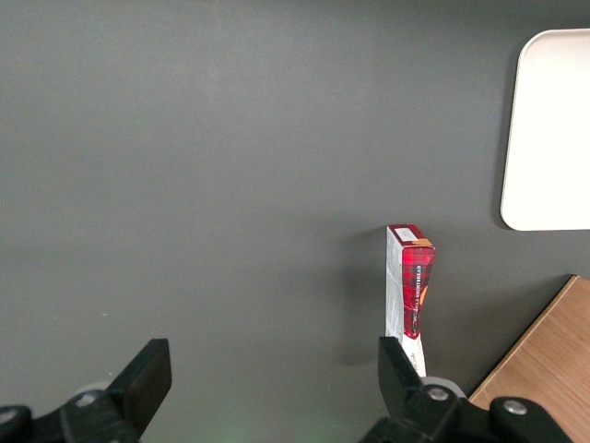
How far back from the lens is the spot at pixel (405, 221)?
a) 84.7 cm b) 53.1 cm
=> b
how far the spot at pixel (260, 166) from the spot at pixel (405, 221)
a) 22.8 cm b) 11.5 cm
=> a
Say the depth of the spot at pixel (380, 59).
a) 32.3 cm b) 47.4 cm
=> b
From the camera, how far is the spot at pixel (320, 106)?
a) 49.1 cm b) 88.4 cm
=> a
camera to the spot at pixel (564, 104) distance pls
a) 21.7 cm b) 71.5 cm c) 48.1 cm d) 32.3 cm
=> c
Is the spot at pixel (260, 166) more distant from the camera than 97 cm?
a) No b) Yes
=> a
